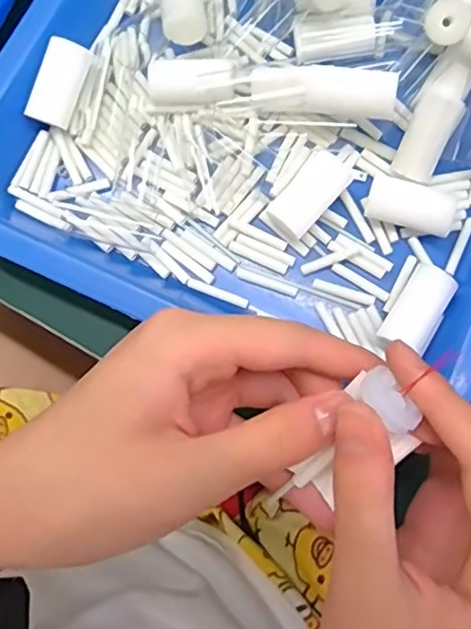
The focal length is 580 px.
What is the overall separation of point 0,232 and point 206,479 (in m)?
0.162

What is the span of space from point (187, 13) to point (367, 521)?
0.732 feet

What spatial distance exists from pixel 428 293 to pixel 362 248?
0.039m

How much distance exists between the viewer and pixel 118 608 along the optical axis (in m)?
0.393

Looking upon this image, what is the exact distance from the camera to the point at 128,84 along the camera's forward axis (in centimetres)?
29.3

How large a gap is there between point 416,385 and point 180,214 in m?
0.154

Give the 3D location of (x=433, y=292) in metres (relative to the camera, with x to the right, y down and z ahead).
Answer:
(0.088, -0.010, 0.251)

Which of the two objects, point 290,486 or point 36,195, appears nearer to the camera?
point 290,486

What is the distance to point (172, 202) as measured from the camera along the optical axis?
0.285 meters

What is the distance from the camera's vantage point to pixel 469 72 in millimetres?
260

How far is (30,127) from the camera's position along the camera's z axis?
11.47 inches

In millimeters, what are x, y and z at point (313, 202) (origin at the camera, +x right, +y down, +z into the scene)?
(37, -54, 268)

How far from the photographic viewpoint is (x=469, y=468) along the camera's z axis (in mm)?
171

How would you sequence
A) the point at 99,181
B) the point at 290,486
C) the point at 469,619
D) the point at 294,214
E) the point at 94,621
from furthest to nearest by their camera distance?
the point at 94,621, the point at 99,181, the point at 294,214, the point at 290,486, the point at 469,619

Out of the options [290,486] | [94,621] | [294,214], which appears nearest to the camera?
[290,486]

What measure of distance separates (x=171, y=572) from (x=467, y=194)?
12.31 inches

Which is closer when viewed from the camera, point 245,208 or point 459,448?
point 459,448

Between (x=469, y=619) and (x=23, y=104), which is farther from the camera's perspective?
(x=23, y=104)

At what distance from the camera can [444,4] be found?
0.776 feet

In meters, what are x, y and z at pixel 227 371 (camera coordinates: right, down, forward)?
(-0.002, 0.017, 0.189)

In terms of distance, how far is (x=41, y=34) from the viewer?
280mm

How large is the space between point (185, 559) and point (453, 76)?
353mm

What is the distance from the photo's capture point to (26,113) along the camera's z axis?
282 mm
